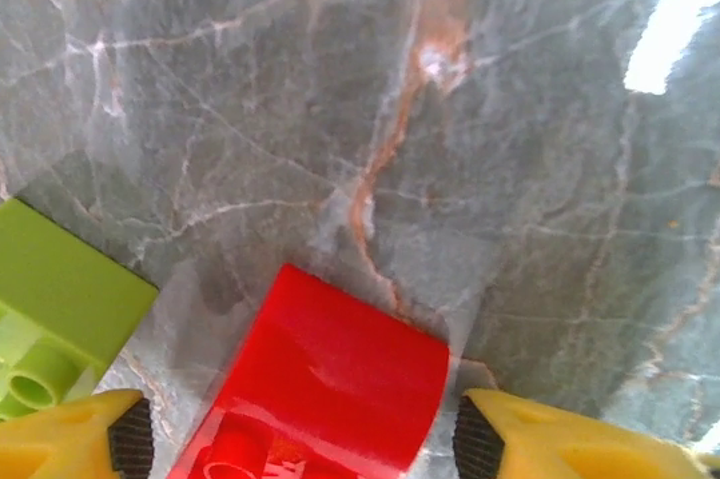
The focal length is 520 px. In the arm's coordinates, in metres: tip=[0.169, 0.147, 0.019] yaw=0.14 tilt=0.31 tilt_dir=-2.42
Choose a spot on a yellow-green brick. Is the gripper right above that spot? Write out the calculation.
Yellow-green brick: pixel (26, 314)
Spot straight below the gripper: (302, 411)
Gap right in the image ≈ -0.042 m
Gap up in the image ≈ 0.024 m
Image right, in the arm's axes = (cos(yaw), sin(yaw)) = (cos(0.14), sin(0.14)) = (0.990, 0.140)
Image up, in the arm's axes = (-sin(yaw), cos(yaw)) = (-0.140, 0.990)
Move = gap right * image right + gap up * image up = -0.042 * (0.990, 0.140) + 0.024 * (-0.140, 0.990) = (-0.045, 0.018) m
New position = tip + move = (0.169, 0.147) + (-0.045, 0.018) = (0.124, 0.165) m
Length of the move = sqrt((-0.045)^2 + 0.018^2) = 0.048 m
Lined up (within 0.02 m)? 0.048 >= 0.02, so no
